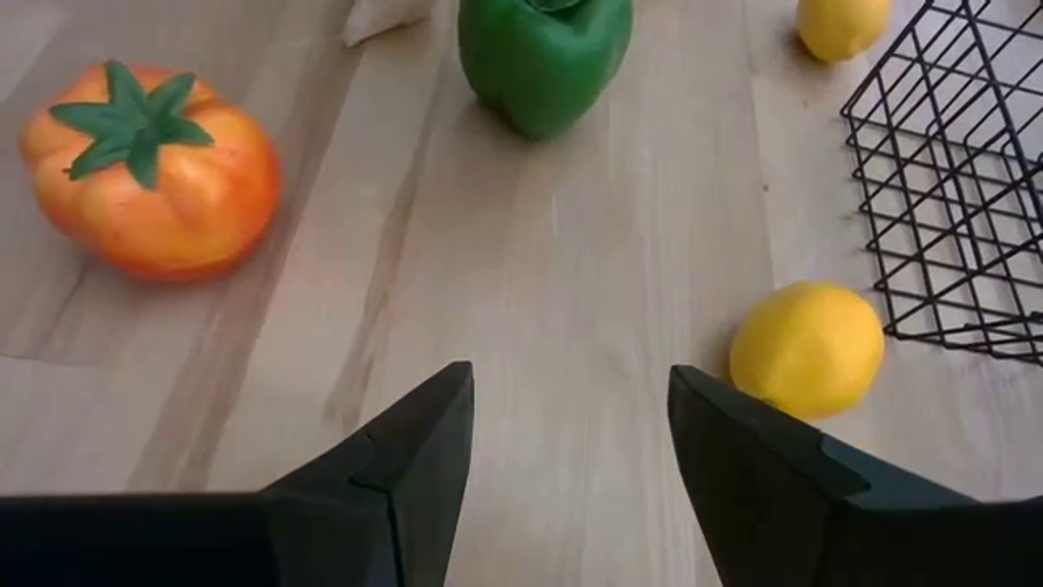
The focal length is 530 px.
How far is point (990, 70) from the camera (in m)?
0.270
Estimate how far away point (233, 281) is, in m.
0.220
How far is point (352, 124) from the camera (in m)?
0.266
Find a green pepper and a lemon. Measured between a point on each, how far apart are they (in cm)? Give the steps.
Green pepper: pixel (541, 46), depth ≈ 22.2 cm
Lemon: pixel (805, 357), depth ≈ 20.4 cm
Offset in the image plane ≈ 16.5 cm
Depth offset = 22.2 − 20.4 = 1.8 cm
Straight-line distance = √(offset in the image plane² + depth offset²) = √(16.5² + 1.8²) = 16.6 cm
